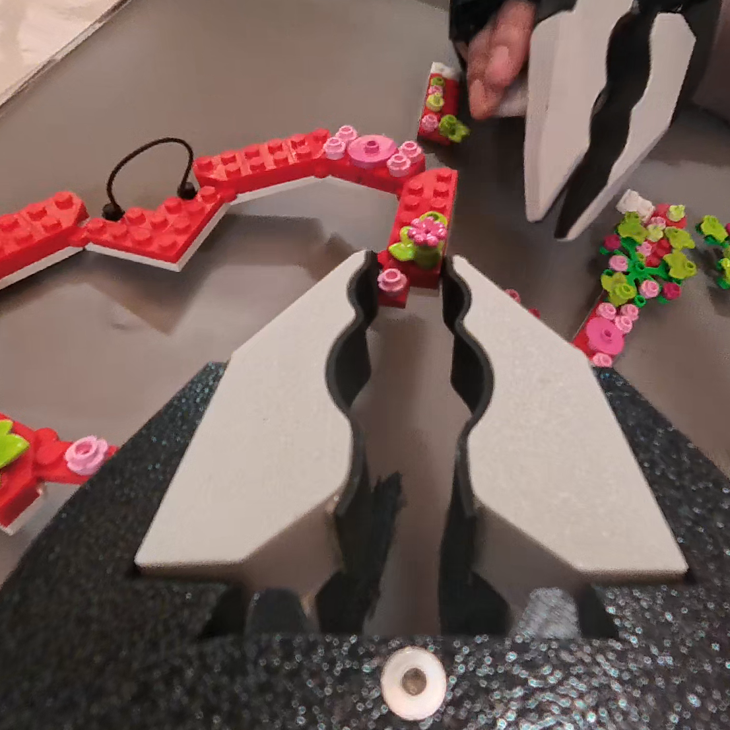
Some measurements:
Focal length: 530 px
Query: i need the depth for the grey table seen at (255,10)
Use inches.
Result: About 10.0 in from the camera.
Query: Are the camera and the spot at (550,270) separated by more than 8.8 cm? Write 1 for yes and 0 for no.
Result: 1
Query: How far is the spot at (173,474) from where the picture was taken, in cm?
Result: 7.9 cm or so.
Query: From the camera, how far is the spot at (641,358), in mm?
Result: 209 mm from the camera.
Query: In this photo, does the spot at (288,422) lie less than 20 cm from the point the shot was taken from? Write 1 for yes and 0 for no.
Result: 1
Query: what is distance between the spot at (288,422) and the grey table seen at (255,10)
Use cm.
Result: About 25.4 cm apart.
